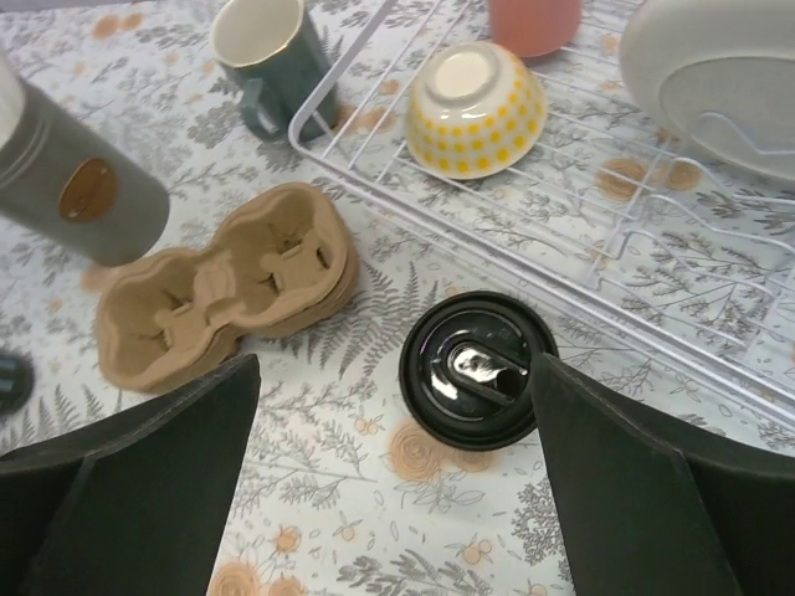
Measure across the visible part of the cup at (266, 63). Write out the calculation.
True span ≈ 7.7 cm
Edges: (232, 78), (320, 41)
Span in the image = √((320 − 232)² + (78 − 41)²) = 95 px
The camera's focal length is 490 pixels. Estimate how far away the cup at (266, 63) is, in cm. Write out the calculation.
Depth = focal length × true span ÷ span in the image = 490 × 7.7 ÷ 95 = 39.7 cm
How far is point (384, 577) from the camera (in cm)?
33.7
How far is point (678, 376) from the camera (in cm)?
33.2
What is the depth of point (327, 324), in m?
0.41
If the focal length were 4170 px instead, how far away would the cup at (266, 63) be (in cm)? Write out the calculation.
Depth = focal length × true span ÷ span in the image = 4170 × 7.7 ÷ 95 = 338.0 cm
